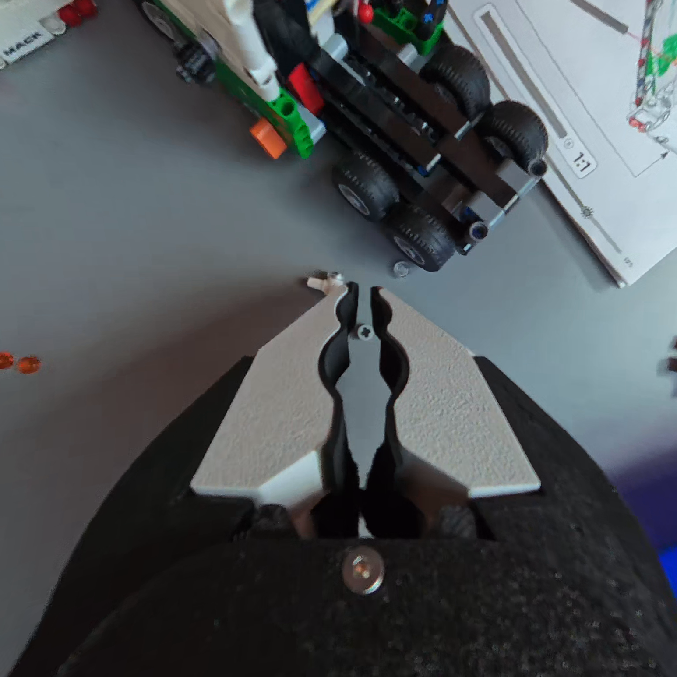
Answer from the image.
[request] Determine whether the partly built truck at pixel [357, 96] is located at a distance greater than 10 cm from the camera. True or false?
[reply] true
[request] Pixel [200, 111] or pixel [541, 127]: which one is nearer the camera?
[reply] pixel [541, 127]
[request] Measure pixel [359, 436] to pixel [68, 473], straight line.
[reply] 14.3 cm
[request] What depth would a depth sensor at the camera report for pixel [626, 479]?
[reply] 15.9 cm
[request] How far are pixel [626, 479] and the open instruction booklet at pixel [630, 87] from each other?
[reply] 18.2 cm
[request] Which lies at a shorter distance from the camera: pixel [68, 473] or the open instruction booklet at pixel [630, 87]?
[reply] the open instruction booklet at pixel [630, 87]
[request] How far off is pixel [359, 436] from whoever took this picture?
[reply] 17.2 cm
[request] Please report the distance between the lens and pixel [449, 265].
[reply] 16.2 cm
